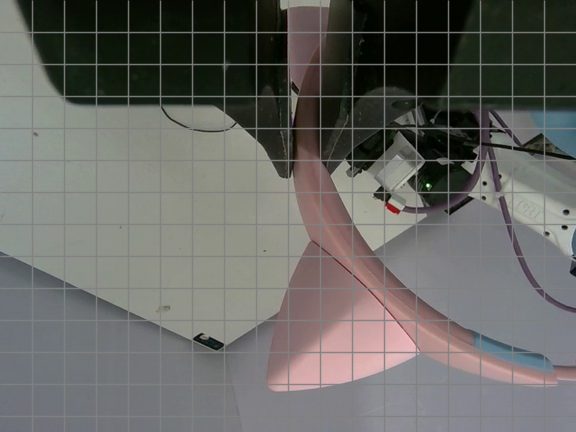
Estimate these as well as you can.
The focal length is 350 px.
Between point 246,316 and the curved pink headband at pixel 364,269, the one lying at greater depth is point 246,316.
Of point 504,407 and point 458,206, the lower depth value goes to point 504,407.
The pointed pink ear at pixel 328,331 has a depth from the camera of 0.107 meters.
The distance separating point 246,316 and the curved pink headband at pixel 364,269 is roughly 0.901 meters.
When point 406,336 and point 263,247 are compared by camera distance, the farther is point 263,247.
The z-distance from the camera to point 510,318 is 0.734 meters.
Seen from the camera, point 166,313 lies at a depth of 0.842 meters.
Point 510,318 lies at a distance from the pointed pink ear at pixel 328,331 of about 0.799 meters.
